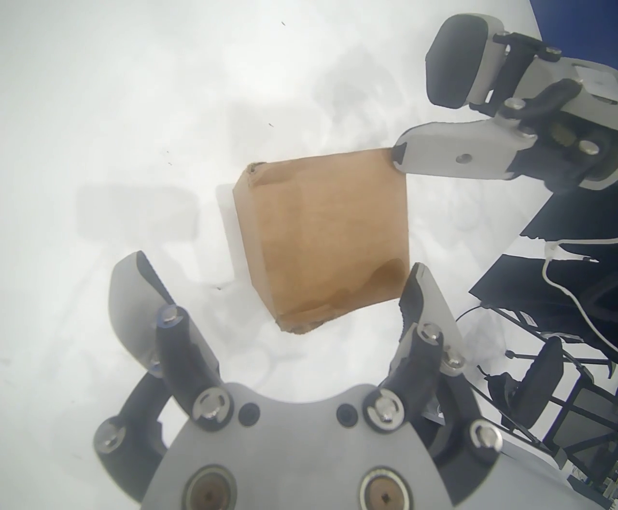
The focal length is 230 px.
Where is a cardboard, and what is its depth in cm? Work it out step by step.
Position in the image: (325, 223)
Edge pixels: (316, 156), (335, 318)
Apparent size = √((335 - 316)² + (318 - 156)²) = 163 px
Real size ≈ 7.5 cm
Distance = focal length · real size / apparent size = 230 · 7.5 / 163 = 10.6 cm
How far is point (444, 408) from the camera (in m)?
0.071
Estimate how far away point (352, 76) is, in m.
0.192
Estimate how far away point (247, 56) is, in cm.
16.1
